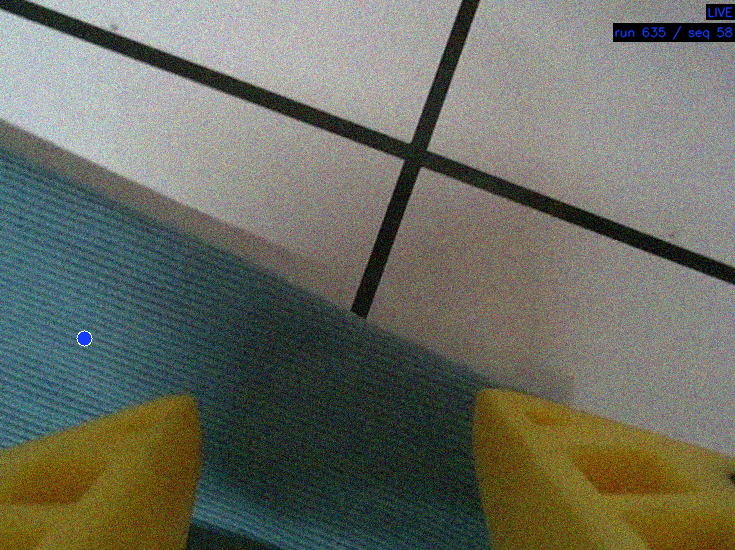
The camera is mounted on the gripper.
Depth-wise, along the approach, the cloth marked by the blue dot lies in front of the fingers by 2 centimeters.
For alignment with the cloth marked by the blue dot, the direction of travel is left.
